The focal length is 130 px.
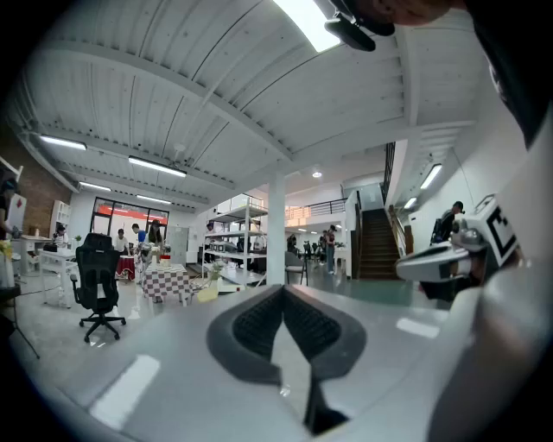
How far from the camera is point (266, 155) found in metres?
2.403

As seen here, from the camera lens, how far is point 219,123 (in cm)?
155.7

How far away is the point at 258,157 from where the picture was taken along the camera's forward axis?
2.447 m

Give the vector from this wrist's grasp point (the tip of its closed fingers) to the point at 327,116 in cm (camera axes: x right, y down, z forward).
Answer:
(66.3, -151.3, 137.7)

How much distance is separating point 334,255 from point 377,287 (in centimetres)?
172.4

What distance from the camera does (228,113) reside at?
48.86 inches

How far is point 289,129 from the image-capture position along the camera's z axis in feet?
5.805

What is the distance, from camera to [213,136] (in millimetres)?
1810

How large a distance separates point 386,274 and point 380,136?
3123mm

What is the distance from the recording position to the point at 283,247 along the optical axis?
7.626 feet

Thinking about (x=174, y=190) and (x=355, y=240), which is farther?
(x=174, y=190)

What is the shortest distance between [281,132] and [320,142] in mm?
693

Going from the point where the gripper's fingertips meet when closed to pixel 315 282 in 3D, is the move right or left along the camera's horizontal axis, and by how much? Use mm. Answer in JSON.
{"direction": "right", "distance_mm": 894}

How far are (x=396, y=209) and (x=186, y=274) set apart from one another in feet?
21.974

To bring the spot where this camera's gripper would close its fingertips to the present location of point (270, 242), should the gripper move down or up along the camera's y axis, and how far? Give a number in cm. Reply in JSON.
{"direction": "down", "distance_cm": 33.0}

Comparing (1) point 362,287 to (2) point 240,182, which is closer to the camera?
(1) point 362,287

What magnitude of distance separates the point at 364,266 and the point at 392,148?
331.2 cm

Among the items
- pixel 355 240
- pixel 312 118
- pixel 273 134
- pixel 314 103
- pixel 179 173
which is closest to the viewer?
pixel 314 103

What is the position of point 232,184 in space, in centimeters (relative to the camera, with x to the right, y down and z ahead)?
(-130.5, -100.8, 342.5)

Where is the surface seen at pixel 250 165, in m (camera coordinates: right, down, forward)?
(-0.637, -1.219, 2.704)

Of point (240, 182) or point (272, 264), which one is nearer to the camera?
point (272, 264)

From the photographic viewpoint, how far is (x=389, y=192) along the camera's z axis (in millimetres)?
3764

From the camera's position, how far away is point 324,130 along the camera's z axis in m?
1.745

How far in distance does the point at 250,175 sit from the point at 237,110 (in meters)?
1.750

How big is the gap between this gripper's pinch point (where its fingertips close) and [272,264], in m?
2.184

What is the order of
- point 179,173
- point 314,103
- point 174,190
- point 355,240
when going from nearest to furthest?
1. point 314,103
2. point 179,173
3. point 355,240
4. point 174,190

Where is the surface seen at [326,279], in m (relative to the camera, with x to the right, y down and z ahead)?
(1.252, 1.569, 3.195)
